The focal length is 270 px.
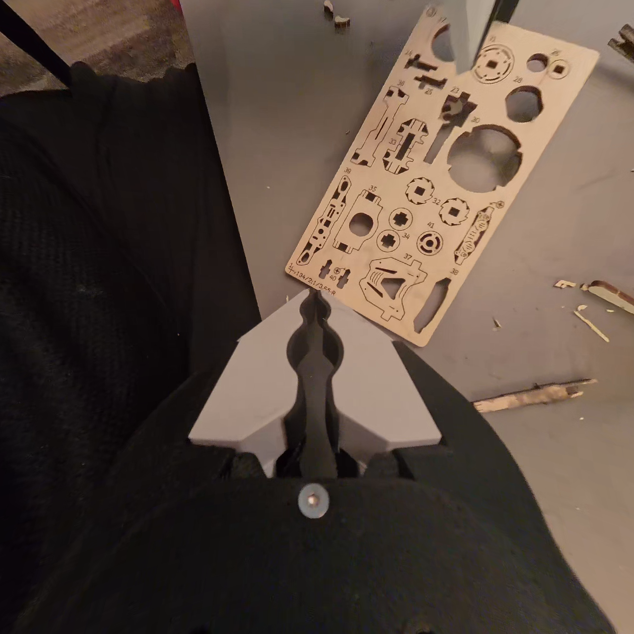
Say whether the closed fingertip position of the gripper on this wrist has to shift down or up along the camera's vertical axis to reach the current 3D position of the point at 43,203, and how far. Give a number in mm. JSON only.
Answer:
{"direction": "up", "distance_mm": 46}

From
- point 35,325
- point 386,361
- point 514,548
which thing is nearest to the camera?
point 514,548

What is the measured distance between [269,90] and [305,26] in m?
0.05

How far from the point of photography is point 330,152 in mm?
164

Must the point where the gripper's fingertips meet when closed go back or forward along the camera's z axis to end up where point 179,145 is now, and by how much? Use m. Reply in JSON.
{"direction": "forward", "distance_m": 0.030}

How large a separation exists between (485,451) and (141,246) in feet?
0.69

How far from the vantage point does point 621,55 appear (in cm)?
14.3

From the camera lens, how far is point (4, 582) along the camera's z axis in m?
0.08

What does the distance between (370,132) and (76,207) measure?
0.18 m

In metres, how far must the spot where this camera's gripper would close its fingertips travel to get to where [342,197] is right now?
0.06

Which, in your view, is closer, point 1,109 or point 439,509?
point 439,509

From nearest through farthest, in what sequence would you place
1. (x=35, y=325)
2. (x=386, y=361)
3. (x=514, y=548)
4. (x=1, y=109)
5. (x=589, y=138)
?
(x=514, y=548) < (x=386, y=361) < (x=35, y=325) < (x=589, y=138) < (x=1, y=109)

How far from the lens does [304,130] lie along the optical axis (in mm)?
168

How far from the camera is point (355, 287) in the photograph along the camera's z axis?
15.1 centimetres

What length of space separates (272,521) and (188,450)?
1.06 inches

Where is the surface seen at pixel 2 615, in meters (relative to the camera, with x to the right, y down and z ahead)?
(-0.098, 0.093, 0.083)

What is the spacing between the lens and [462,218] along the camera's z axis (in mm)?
144

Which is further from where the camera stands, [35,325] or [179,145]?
[179,145]

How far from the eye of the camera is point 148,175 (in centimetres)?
18.2

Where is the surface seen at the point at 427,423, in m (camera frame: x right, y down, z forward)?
(0.028, 0.027, 0.068)

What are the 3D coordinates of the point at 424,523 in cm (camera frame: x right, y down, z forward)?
(1.9, 3.6, 4.7)

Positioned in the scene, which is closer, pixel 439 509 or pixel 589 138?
pixel 439 509

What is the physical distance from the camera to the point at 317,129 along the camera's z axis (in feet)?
0.55

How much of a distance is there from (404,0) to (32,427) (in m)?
0.29

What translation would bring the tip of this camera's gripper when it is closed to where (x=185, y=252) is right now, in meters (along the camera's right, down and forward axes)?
(-0.087, -0.027, 0.022)

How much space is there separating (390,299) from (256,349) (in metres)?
0.09

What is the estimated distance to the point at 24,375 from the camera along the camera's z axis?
0.330 feet
